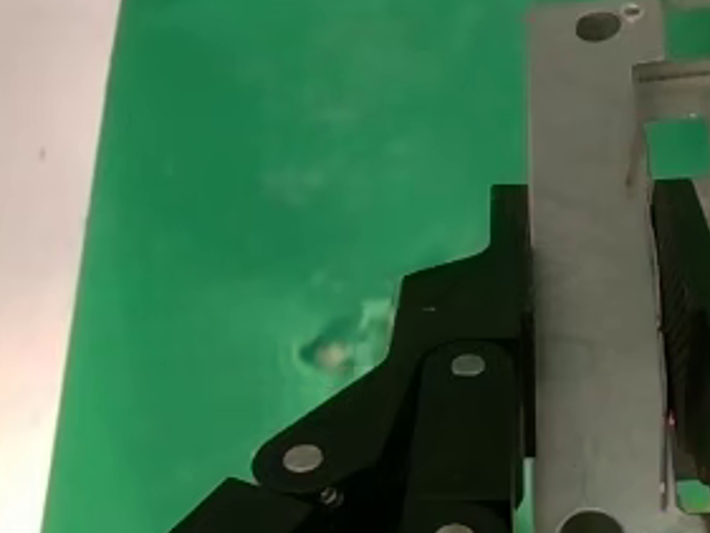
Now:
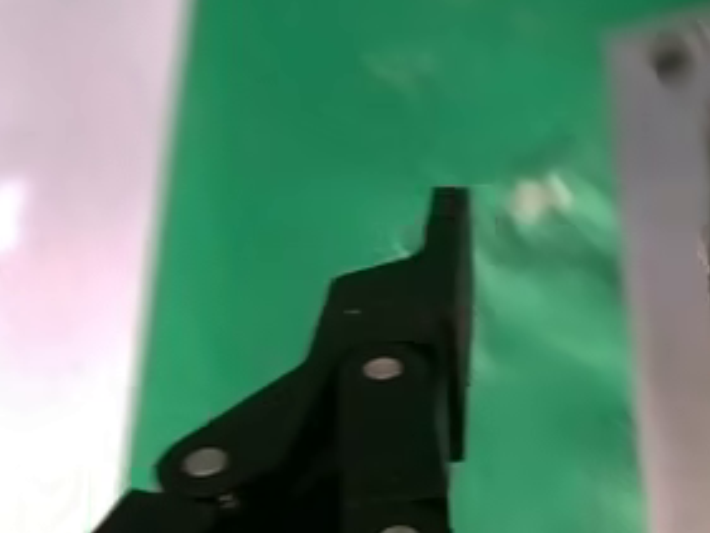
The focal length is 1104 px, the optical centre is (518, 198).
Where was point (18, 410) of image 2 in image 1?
out of view
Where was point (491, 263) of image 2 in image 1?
hidden
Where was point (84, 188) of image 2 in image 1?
out of view
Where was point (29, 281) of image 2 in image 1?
out of view
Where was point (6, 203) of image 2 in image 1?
out of view
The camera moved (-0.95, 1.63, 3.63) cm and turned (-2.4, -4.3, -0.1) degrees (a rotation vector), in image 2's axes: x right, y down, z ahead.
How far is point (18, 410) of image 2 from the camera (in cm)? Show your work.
Match in image 1: out of view, so can't triangulate
Estimated depth ≈ 44.6 cm
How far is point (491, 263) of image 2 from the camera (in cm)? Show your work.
Match in image 1: hidden, so can't triangulate
Estimated depth ≈ 25.1 cm
